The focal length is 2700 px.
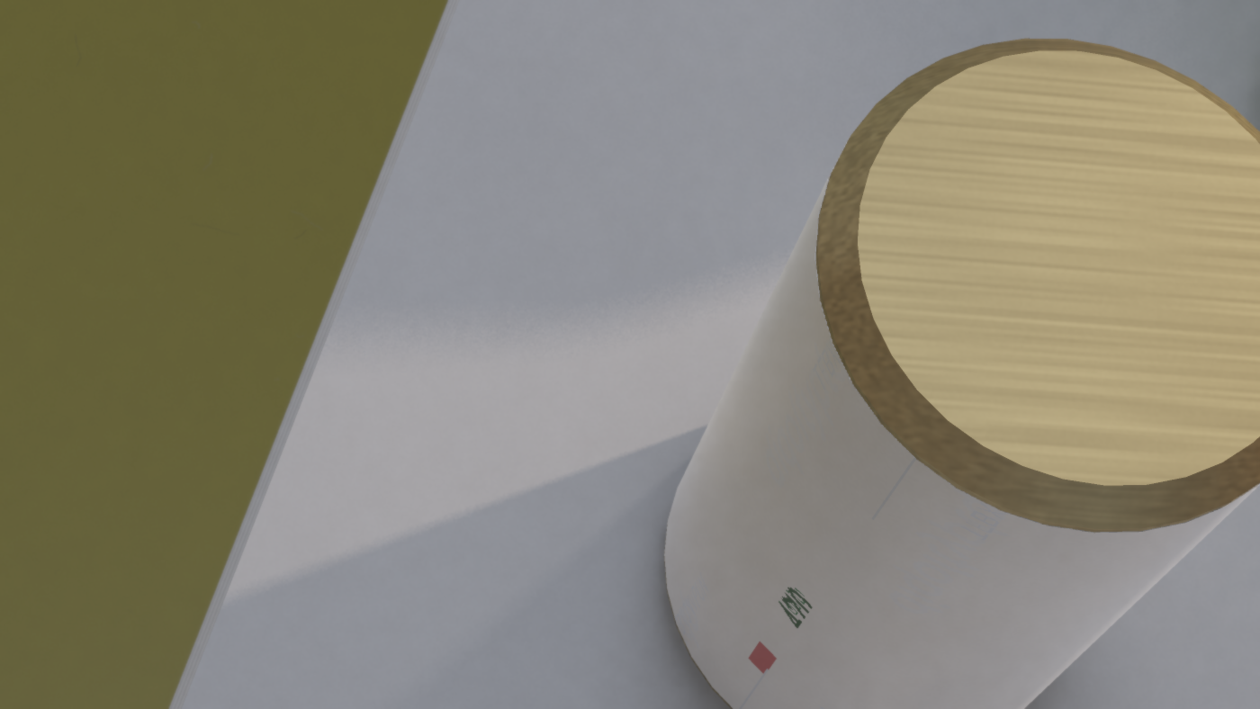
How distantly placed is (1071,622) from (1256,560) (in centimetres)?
10.6

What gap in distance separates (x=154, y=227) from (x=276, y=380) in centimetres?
9.0

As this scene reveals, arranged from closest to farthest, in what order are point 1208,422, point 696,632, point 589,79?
point 1208,422 < point 696,632 < point 589,79

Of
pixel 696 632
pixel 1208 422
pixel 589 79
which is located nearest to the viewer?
pixel 1208 422

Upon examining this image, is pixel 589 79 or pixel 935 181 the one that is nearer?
pixel 935 181

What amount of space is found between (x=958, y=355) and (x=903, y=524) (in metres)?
0.03

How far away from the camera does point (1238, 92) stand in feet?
1.59

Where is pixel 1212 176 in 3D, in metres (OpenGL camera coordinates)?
(0.072, 0.022, -0.334)

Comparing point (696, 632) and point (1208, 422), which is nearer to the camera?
point (1208, 422)

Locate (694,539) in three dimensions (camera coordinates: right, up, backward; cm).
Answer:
(1.0, -2.8, -40.4)

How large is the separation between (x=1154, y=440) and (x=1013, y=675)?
0.222 feet

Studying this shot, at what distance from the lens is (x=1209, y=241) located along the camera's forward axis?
33.0 centimetres

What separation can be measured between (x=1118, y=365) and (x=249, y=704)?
15.8 centimetres

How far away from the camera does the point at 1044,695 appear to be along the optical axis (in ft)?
1.42

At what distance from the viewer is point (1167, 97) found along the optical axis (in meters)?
0.34

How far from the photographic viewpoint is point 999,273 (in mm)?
324

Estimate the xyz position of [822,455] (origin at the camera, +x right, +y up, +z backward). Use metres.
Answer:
(0.024, -0.013, -0.339)

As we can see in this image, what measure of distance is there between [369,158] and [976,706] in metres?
0.86

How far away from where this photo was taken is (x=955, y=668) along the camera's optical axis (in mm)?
370

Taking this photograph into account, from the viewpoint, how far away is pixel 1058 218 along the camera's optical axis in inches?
12.91

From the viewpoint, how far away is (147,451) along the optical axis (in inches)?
45.44

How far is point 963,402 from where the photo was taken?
1.038 ft
